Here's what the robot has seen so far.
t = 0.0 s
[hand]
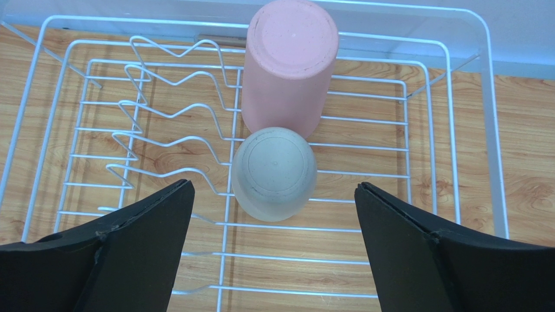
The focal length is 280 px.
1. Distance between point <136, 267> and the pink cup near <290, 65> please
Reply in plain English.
The real-world distance between point <136, 267> and the pink cup near <290, 65> is approximately 5.5 in.
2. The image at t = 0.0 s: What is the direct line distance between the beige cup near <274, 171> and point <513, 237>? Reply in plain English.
Point <513, 237> lies at a distance from the beige cup near <274, 171> of about 12.0 in.
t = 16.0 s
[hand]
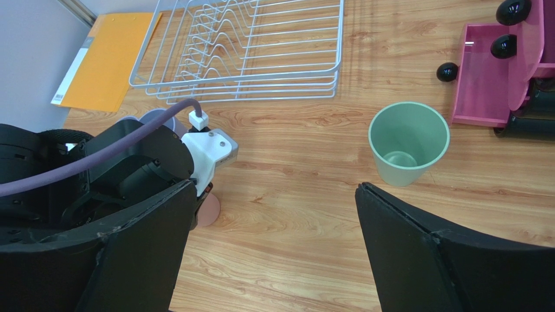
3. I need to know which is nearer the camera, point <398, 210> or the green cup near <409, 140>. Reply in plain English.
Depth-wise, of point <398, 210> and the green cup near <409, 140>, the nearer is point <398, 210>.
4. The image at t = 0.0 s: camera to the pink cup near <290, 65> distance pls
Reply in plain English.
The distance from the camera to the pink cup near <290, 65> is 7.0 in.
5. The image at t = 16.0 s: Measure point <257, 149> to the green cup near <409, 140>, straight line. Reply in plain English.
The distance from point <257, 149> to the green cup near <409, 140> is 10.2 in.
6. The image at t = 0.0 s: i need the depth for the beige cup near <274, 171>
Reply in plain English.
In camera coordinates, the beige cup near <274, 171> has a depth of 7.3 in.
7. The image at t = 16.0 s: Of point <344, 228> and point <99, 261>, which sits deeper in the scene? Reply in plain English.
From the camera's viewpoint, the farther of point <344, 228> and point <99, 261> is point <344, 228>.
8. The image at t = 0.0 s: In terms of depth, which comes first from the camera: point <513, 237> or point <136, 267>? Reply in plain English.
Between point <513, 237> and point <136, 267>, the lens is nearest to point <136, 267>.
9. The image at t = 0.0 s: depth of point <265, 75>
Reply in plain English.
The photo places point <265, 75> at a depth of 7.2 in.
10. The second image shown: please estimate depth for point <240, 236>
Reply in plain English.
Point <240, 236> has a depth from the camera of 18.8 in.
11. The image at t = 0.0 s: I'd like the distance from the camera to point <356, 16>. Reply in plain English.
The distance between the lens and point <356, 16> is 11.8 in.
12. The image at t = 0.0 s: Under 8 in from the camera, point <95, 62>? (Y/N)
N
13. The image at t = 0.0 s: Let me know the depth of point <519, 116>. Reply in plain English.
Along the camera's viewing axis, point <519, 116> is 13.2 in out.
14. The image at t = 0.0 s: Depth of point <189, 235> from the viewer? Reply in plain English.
Relative to the camera, point <189, 235> sits at a depth of 11.8 in.
